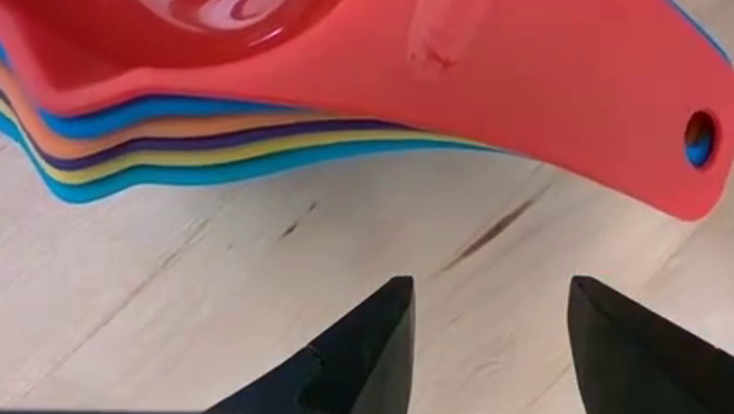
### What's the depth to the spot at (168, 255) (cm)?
14.0

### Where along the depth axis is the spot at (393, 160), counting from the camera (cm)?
14.4

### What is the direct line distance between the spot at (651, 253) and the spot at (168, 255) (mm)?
128

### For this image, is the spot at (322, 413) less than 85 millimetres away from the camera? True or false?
True.

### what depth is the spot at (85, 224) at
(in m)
0.138

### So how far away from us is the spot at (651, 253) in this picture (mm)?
151

